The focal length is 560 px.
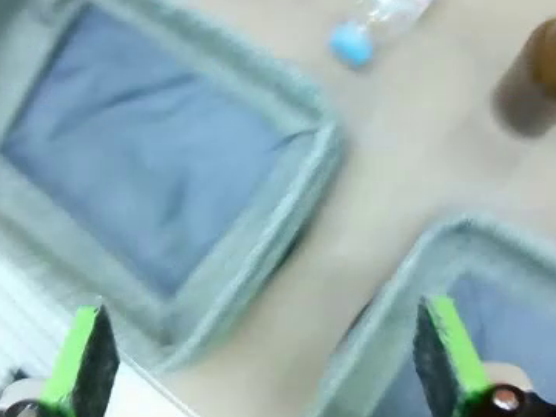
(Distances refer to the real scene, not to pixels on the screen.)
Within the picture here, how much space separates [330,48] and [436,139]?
0.109 m

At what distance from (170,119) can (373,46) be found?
17.1cm

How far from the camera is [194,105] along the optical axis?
1.409 ft

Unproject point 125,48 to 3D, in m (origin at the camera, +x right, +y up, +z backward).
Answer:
(-0.127, 0.133, -0.442)

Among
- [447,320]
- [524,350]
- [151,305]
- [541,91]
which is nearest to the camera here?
[447,320]

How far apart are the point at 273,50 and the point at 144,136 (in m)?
0.125

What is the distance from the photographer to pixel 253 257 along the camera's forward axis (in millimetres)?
333

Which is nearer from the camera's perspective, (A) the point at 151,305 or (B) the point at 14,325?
(A) the point at 151,305

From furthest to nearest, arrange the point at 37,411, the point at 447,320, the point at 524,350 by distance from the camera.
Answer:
the point at 524,350 → the point at 447,320 → the point at 37,411

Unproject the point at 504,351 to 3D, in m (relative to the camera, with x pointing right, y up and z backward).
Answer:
(0.166, -0.106, -0.380)

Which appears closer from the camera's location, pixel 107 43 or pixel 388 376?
pixel 388 376

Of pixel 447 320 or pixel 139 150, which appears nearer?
pixel 447 320

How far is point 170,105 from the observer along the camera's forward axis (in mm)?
434

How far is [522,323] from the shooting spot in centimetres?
37.9

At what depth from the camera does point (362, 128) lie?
418 mm

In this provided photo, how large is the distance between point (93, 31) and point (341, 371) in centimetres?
34.1

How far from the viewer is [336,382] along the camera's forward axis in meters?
0.322

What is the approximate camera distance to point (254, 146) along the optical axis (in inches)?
16.46

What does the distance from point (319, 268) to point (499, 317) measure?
13.9 centimetres

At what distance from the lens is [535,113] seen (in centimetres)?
34.3

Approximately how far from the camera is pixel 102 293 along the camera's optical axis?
0.416 metres

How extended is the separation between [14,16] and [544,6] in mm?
445

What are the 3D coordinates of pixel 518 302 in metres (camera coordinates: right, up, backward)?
(0.175, -0.070, -0.380)
